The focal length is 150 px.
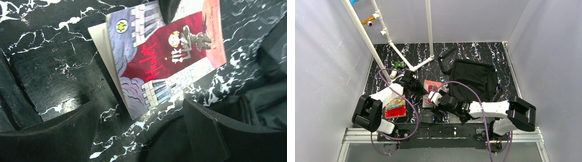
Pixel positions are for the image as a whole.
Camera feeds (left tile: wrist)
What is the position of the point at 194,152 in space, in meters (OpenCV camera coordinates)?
(0.041, 0.057, 0.118)

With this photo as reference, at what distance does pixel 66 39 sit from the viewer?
0.628 feet

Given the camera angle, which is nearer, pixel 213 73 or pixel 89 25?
pixel 89 25

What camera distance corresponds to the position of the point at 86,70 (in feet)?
0.646

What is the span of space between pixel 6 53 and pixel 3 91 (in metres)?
0.044

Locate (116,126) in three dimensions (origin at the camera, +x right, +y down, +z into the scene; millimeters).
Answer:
(-38, 63, 205)

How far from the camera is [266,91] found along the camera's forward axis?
0.758 feet

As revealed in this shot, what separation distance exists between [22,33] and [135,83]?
0.152 metres

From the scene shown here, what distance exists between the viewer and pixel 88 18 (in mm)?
201

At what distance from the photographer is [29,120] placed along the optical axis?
0.579ft

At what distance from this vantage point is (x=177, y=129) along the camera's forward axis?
0.206 m

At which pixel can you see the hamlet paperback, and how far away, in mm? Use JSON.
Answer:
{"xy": [162, 57], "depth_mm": 199}

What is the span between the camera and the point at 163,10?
15.5cm

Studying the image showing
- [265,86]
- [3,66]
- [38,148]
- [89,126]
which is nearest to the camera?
[38,148]

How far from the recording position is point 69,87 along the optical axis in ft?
0.623

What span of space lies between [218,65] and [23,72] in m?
0.289

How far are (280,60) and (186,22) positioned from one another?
0.254 meters

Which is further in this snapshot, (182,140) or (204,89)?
(204,89)
